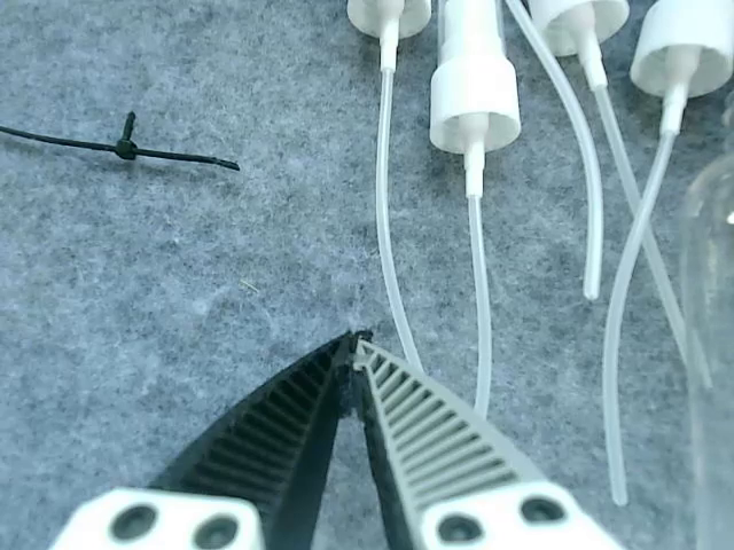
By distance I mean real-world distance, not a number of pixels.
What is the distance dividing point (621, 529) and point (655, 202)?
0.276 feet

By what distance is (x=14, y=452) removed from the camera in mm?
144

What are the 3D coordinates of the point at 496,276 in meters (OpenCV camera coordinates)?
(0.035, 0.001, 0.139)

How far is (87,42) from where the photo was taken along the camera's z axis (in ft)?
0.532

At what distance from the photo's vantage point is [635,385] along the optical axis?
0.132 metres

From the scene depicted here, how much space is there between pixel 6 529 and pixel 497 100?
17.3 cm

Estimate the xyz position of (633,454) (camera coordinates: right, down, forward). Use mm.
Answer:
(67, 45, 130)

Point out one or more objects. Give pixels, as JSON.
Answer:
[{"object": "black cable tie", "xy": [126, 149]}]

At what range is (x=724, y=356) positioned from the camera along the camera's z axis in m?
0.131

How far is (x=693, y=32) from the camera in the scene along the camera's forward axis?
0.125m

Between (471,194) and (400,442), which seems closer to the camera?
(400,442)

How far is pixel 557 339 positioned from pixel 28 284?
150mm

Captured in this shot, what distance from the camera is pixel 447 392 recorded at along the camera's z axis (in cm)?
10.6

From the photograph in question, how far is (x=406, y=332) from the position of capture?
0.139 metres

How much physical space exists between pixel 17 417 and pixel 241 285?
7.3 cm

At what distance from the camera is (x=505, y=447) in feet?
0.299

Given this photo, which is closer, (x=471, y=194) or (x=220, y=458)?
(x=220, y=458)
